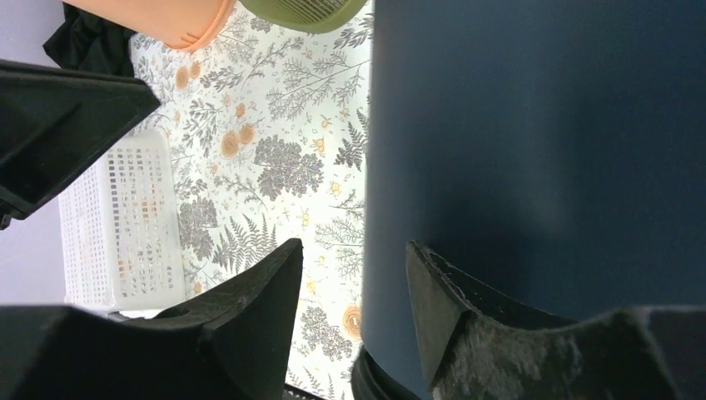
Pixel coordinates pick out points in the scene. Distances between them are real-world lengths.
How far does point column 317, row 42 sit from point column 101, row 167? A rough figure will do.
41cm
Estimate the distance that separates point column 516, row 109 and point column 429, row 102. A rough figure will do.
4cm
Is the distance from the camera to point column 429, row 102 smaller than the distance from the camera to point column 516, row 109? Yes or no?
No
